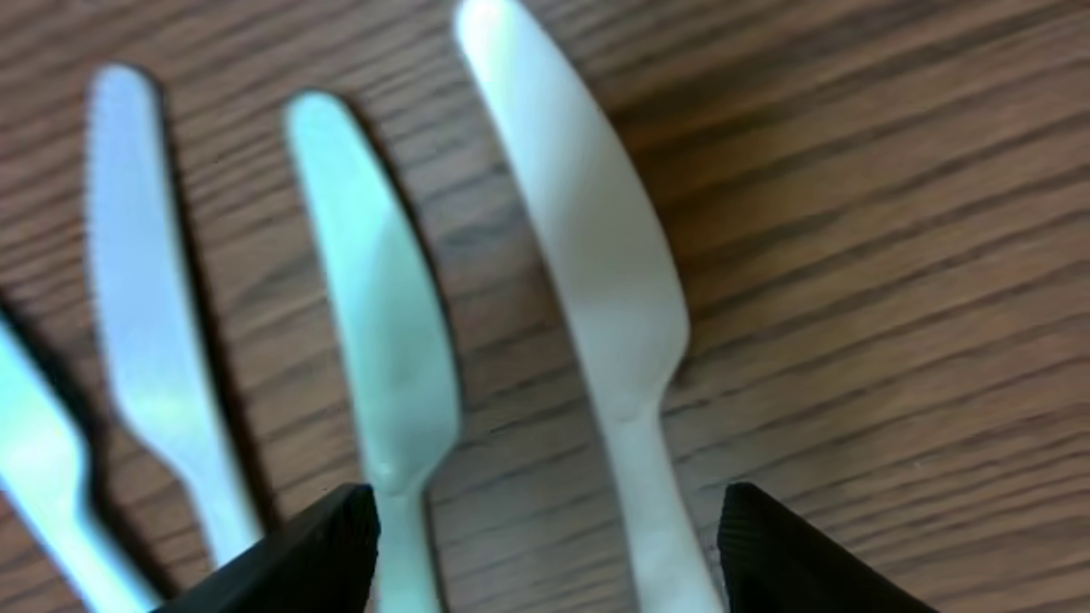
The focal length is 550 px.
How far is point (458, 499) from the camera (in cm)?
12.7
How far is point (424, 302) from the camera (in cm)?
11.1
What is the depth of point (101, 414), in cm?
12.4
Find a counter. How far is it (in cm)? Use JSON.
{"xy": [886, 256], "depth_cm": 10.6}
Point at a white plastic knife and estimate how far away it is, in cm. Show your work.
Position in the image: (588, 256)
Edge pixels: (565, 315), (678, 278)
Size in the image = √((678 − 565)² + (315 − 278)²) = 119 px
Actual size ≈ 2.4 cm
Distance = focal length × actual size ÷ size in the image = 550 × 2.4 ÷ 119 = 11.1 cm
